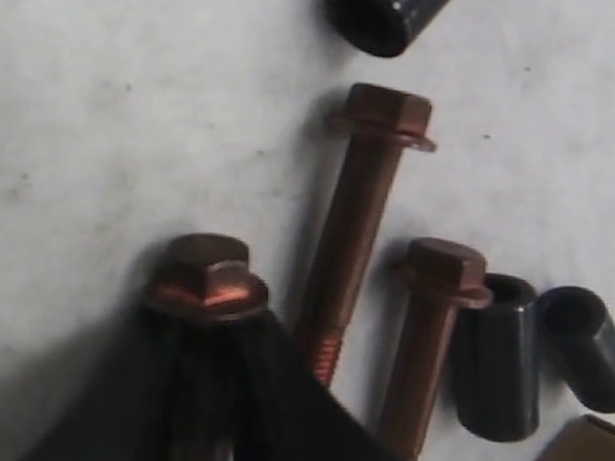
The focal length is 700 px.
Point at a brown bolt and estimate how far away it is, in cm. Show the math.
Pixel: (385, 119)
Edges: (296, 323), (400, 91)
Size in pixels = √((400 − 296)² + (323 − 91)²) = 254 px
Physical size ≈ 4.7 cm
Distance from the camera = focal length × physical size ÷ size in pixels = 700 × 4.7 ÷ 254 = 13.0 cm
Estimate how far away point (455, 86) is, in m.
0.147
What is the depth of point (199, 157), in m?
0.117
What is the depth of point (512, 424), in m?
0.153
